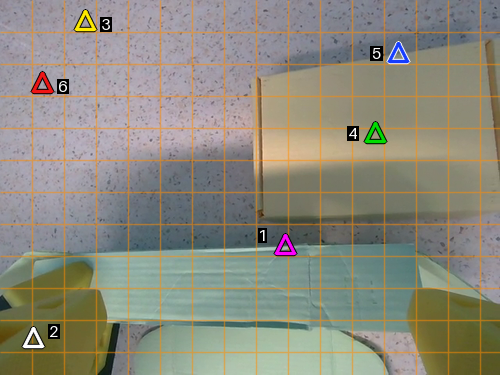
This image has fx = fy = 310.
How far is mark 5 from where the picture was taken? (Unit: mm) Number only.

233

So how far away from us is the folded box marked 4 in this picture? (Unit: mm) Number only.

193

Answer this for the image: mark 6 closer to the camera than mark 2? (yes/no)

No.

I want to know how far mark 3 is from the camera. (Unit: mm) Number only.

339

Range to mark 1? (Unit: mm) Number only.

248

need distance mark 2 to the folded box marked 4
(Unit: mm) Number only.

192

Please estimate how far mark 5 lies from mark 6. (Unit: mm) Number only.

376

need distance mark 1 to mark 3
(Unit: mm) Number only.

329

